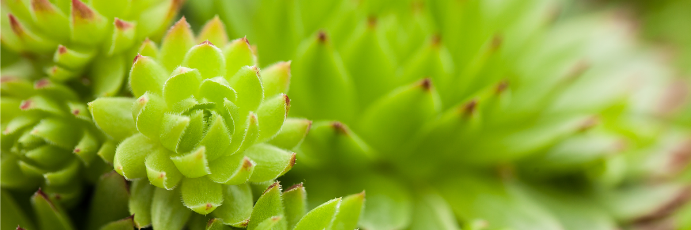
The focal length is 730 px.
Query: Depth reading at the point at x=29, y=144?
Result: About 8.7 centimetres.
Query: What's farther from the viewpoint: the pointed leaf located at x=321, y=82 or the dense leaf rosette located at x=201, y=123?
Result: That's the pointed leaf.
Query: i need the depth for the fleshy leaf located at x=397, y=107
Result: Roughly 10.5 centimetres.
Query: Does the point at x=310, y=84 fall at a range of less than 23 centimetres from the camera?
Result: Yes
